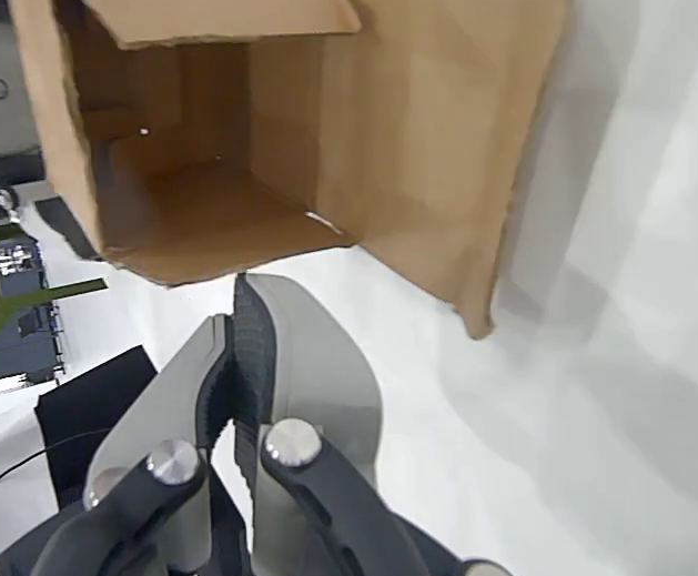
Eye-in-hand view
> So is the spot at pixel (x=122, y=515) further from the camera than 3 cm, would you say?
Yes
> So is the spot at pixel (x=515, y=551) further from the camera than 6 cm, would you say?
Yes
> So is the spot at pixel (x=137, y=141) further from the camera than 10 cm, would you say?
Yes
> So is the spot at pixel (x=534, y=438) further from the camera than 8 cm, would you say?
Yes
> So is the spot at pixel (x=46, y=100) further from the camera than 30 cm, would you say?
No
